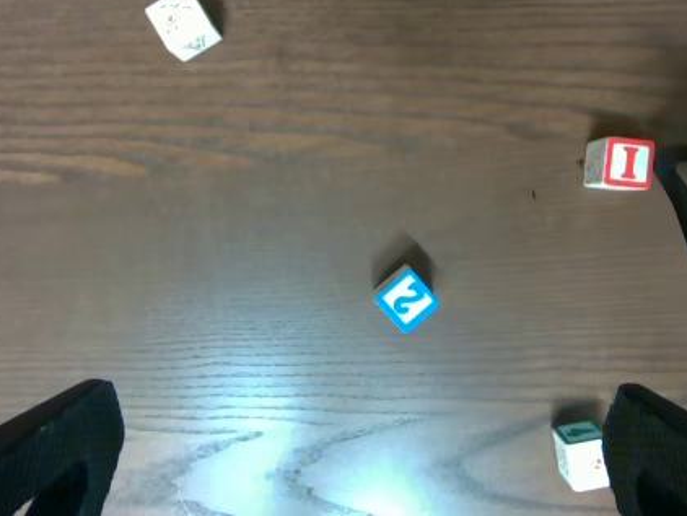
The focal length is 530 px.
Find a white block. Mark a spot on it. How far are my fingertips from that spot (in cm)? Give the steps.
Where the fingertips would meet: at (352, 410), depth ~ 9.5 cm
White block: at (181, 21), depth ~ 31.9 cm
Forward = object depth - fingertip depth = 31.9 - 9.5 = 22.4 cm
Right of the fingertips ~ -10.6 cm
Down from the fingertips ~ -15.6 cm
Distance = sqrt(forward**2 + right**2 + down**2) = sqrt(22.4**2 + (-10.6)**2 + (-15.6)**2) = 29.3 cm
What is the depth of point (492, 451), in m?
0.360
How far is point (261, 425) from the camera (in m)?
0.359
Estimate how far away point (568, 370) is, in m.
0.358
